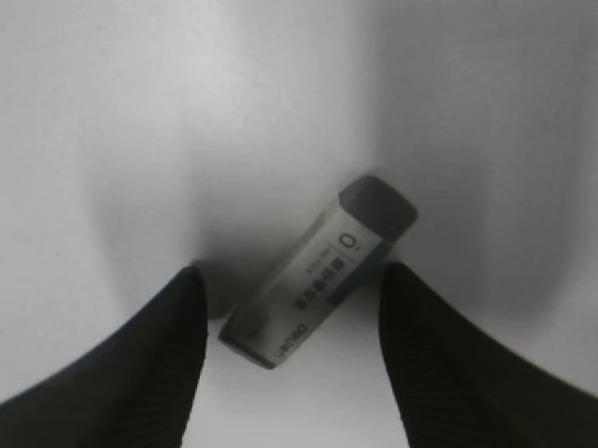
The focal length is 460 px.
(1) Estimate the gripper-frame move that brings the fingertips to the eraser at (320, 283). Say it as you would aloud.
Solution: right by one centimetre, up by one centimetre and back by one centimetre
